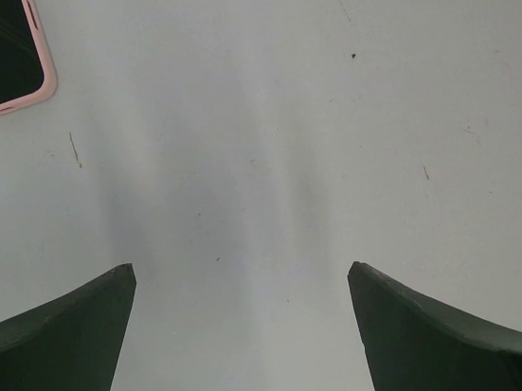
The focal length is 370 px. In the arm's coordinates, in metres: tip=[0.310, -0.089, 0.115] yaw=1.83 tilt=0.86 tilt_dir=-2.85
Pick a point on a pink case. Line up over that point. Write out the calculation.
Pink case: pixel (45, 93)
Spot straight below the gripper: (250, 246)
Gap right in the picture ≈ -0.135 m
Gap up in the picture ≈ 0.104 m
Picture right, in the arm's axes = (cos(yaw), sin(yaw)) = (cos(1.83), sin(1.83)) = (-0.256, 0.967)
Picture up, in the arm's axes = (-sin(yaw), cos(yaw)) = (-0.967, -0.256)
Move = gap right × picture right + gap up × picture up = -0.135 × (-0.256, 0.967) + 0.104 × (-0.967, -0.256) = (-0.066, -0.157) m
New position = tip + move = (0.310, -0.089) + (-0.066, -0.157) = (0.244, -0.246) m
Distance to move = √((-0.066)² + (-0.157)²) = 0.170 m
Lined up to begin with (within 0.02 m)? 0.170 ≥ 0.02, so no
